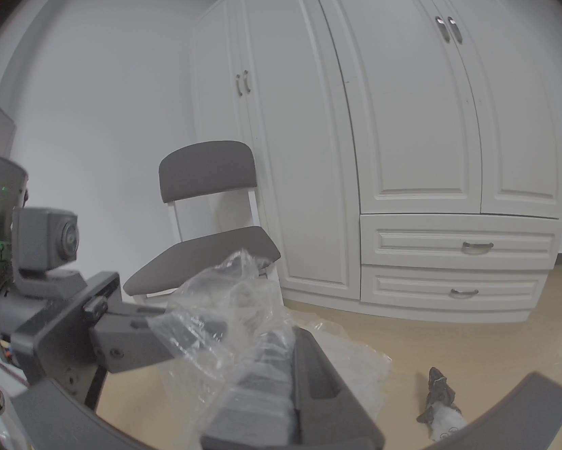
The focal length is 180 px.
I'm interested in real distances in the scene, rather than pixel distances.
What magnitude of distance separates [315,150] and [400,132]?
0.919ft

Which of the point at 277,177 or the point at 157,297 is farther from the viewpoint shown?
the point at 277,177

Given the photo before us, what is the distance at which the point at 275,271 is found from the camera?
0.393m

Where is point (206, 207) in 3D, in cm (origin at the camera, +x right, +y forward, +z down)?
(-52.6, 119.2, -13.1)

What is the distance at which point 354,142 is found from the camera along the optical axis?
51.5 cm

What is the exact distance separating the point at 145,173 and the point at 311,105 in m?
0.888

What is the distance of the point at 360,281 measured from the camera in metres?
0.625

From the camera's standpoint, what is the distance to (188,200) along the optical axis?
108.2 cm

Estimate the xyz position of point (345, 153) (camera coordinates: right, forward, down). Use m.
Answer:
(0.209, 0.535, -0.237)

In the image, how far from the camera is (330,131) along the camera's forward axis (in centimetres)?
54.1

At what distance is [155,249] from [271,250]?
2.835ft

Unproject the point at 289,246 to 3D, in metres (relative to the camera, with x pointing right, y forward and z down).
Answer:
(0.036, 0.763, 0.093)

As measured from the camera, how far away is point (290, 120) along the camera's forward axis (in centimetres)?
60.1

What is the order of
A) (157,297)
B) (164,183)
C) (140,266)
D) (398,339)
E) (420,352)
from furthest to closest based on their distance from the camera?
(140,266) > (164,183) > (398,339) > (420,352) > (157,297)

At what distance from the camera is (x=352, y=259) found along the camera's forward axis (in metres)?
0.621

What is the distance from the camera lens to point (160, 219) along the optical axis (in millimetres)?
921

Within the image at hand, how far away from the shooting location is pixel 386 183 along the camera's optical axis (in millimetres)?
494

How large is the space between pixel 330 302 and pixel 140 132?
130.0 cm

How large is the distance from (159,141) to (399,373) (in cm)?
145.4

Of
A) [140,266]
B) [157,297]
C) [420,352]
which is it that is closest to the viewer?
[157,297]

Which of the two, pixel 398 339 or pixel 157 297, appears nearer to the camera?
pixel 157 297

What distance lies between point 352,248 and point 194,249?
0.538m

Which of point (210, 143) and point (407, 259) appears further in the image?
point (210, 143)
